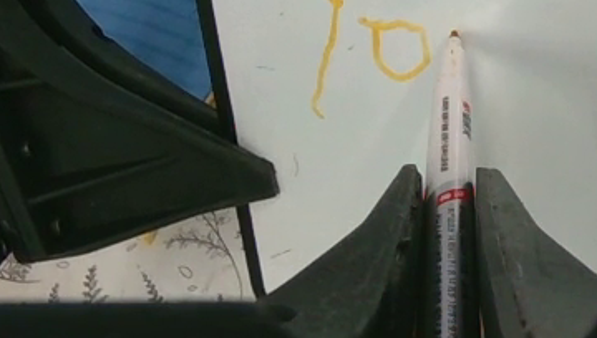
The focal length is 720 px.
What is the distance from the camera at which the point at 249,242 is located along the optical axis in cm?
29.9

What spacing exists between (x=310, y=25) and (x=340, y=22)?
10mm

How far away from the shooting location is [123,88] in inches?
10.21

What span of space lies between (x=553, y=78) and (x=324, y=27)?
0.240 ft

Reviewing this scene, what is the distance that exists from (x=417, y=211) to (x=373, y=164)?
130mm

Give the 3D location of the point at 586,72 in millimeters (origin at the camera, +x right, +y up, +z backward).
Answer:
(84, 28, -199)

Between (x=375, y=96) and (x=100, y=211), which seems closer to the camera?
(x=375, y=96)

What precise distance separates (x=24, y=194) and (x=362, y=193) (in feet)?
0.357

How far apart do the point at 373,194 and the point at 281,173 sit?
0.118 feet

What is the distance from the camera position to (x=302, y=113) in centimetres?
24.8

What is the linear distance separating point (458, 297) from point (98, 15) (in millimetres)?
377

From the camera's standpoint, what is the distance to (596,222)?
226 mm

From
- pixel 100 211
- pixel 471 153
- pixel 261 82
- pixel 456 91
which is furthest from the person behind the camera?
pixel 100 211

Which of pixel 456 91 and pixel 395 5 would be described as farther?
pixel 395 5

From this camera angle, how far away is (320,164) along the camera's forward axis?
0.258m

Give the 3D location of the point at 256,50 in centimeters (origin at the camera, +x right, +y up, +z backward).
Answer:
(-1.3, 3.9, -24.2)

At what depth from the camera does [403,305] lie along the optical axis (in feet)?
0.294

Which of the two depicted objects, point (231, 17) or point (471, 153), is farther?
point (231, 17)

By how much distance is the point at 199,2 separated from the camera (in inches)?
9.52

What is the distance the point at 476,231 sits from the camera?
4.74 inches

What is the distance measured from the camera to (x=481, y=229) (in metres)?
0.111

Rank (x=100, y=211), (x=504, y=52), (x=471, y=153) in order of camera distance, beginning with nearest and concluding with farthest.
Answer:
(x=471, y=153) → (x=504, y=52) → (x=100, y=211)

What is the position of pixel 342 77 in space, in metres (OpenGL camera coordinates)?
(0.015, 0.030, -0.233)
